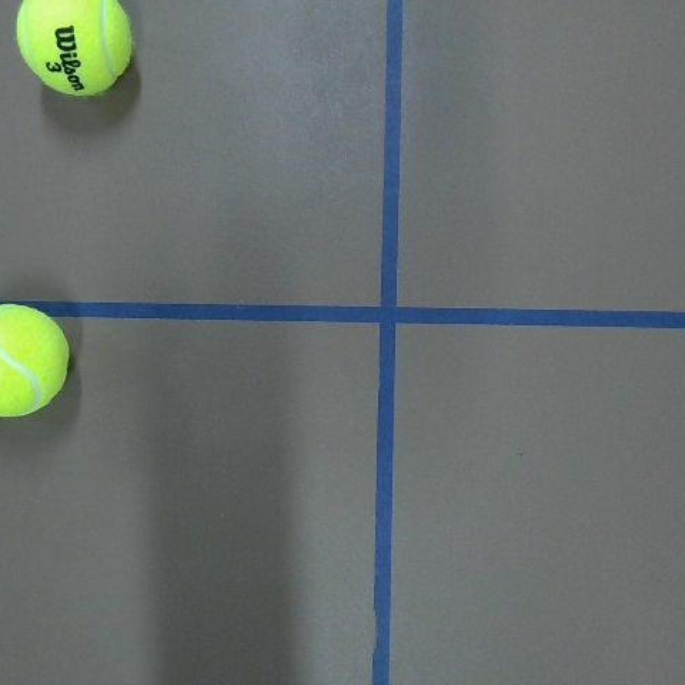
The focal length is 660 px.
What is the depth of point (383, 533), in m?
0.405
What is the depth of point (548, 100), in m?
0.416
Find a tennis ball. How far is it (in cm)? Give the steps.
Position in the image: (7, 356)
Endpoints: (7, 304), (7, 415)
Apparent span = 415 - 304 = 111 px
True span ≈ 6.5 cm
Distance = focal length · true span / apparent span = 660 · 6.5 / 111 = 38.6 cm
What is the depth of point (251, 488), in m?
0.414
